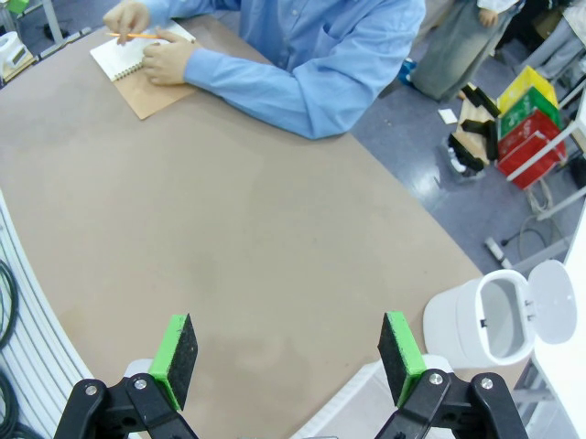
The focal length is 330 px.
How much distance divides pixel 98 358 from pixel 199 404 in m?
0.157

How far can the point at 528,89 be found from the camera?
1787 mm

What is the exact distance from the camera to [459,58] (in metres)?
1.624

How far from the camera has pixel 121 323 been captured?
1.356 feet

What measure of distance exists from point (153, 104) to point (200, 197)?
0.221 metres

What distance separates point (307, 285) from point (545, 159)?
2004 millimetres

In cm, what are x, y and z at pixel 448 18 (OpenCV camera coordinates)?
(88.5, -119.2, 148.4)

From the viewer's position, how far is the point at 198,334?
1.414 feet

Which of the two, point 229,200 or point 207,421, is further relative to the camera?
point 229,200

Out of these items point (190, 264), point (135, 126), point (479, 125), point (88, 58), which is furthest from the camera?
point (479, 125)

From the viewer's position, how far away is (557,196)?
6.559ft

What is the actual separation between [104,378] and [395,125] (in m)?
1.892

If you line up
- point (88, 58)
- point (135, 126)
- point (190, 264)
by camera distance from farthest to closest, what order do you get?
point (88, 58) > point (135, 126) > point (190, 264)

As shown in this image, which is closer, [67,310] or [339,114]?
[67,310]

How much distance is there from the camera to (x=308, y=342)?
45.5cm

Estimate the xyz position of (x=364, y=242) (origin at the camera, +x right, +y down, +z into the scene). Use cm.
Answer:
(11.6, 2.5, 53.0)

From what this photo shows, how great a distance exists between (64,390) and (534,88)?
108.00 inches

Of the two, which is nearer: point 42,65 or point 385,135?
point 42,65

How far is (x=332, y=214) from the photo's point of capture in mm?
539

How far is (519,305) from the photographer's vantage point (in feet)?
1.353

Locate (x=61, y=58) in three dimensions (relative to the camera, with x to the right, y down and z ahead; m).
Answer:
(-0.541, -0.397, 0.569)

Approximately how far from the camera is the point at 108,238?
17.87 inches

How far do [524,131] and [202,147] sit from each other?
2.055 metres
